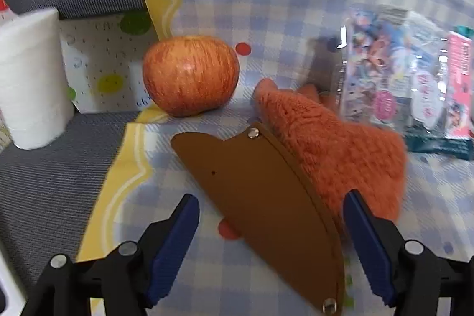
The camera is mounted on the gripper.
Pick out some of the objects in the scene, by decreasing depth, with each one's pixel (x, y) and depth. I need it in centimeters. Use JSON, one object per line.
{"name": "red apple", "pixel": [185, 76], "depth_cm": 17.8}
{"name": "clear plastic package", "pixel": [398, 70], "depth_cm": 16.6}
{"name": "orange plush toy", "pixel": [338, 157], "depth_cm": 14.3}

